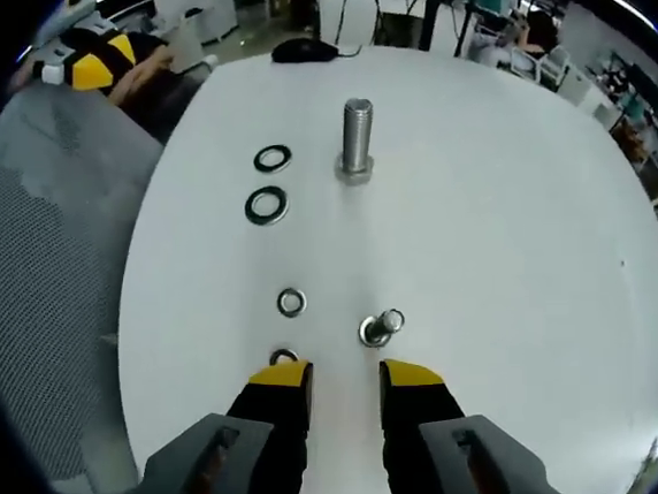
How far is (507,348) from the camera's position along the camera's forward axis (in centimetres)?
12.9

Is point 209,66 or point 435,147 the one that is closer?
point 435,147

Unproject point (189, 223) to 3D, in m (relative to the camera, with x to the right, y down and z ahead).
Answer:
(-0.120, -0.021, 0.184)

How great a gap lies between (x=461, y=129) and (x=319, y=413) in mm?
304

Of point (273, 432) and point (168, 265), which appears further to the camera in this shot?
point (168, 265)

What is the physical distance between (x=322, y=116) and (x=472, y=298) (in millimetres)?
224

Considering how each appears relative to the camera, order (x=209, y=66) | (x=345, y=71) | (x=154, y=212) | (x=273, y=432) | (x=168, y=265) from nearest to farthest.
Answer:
1. (x=273, y=432)
2. (x=168, y=265)
3. (x=154, y=212)
4. (x=345, y=71)
5. (x=209, y=66)

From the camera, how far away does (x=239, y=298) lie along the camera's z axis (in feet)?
0.509

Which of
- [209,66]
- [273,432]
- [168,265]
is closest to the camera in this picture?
[273,432]

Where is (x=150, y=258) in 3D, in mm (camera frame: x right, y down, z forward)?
(-158, 9, 172)

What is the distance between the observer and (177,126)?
258 millimetres

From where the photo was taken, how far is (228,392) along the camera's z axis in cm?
12.8

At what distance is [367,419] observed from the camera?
11.9cm

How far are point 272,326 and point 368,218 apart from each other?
0.102 meters

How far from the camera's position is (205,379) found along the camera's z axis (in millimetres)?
131

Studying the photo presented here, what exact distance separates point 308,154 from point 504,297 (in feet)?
0.663

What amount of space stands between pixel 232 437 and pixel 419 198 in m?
0.193

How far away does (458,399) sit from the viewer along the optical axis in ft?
0.389

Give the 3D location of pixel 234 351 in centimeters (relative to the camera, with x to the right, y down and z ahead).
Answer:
(-6.2, 6.8, 14.0)

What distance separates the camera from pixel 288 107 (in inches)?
9.75

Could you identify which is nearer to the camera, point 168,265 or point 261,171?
point 168,265

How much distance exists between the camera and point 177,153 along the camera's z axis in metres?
0.229

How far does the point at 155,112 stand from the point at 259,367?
0.884 metres
